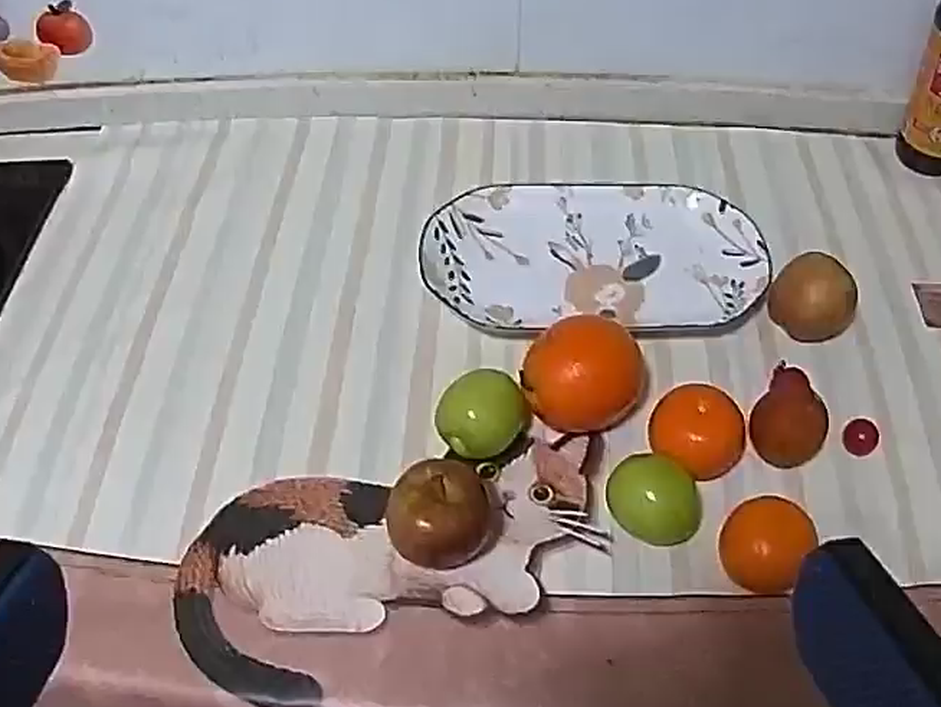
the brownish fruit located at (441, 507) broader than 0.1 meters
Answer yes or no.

no

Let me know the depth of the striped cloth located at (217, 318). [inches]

27.2 inches

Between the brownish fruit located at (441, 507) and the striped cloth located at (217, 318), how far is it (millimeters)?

273 millimeters

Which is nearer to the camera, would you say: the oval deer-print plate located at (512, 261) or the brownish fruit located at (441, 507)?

the brownish fruit

